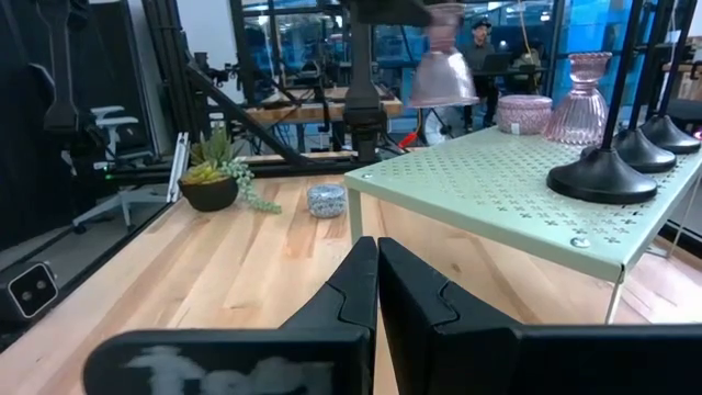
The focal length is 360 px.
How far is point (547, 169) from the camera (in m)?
0.31
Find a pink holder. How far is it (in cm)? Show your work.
Location: (522, 109)
Opposite edges: (497, 113), (549, 116)
Size in the image = sqrt((549 - 497)**2 + (116 - 113)**2) = 52 px
Actual size ~ 5.8 cm
Depth = focal length * actual size / size in the image = 360 * 5.8 / 52 = 40.2 cm
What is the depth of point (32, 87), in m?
2.60
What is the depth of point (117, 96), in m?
3.17
